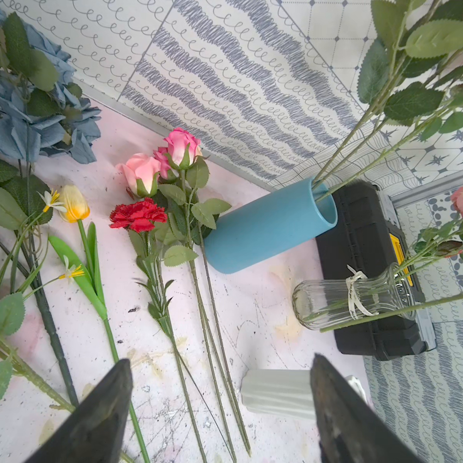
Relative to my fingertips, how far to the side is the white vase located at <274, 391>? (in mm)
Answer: 78 mm to the right.
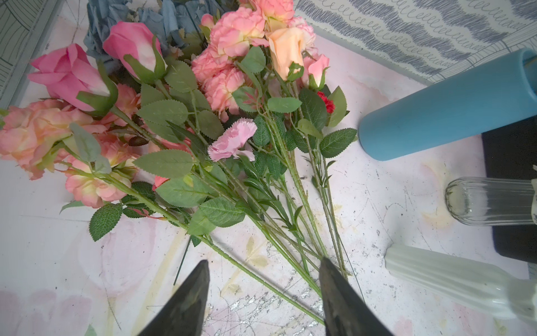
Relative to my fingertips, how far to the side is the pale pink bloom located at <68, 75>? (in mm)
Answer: 167 mm to the left.
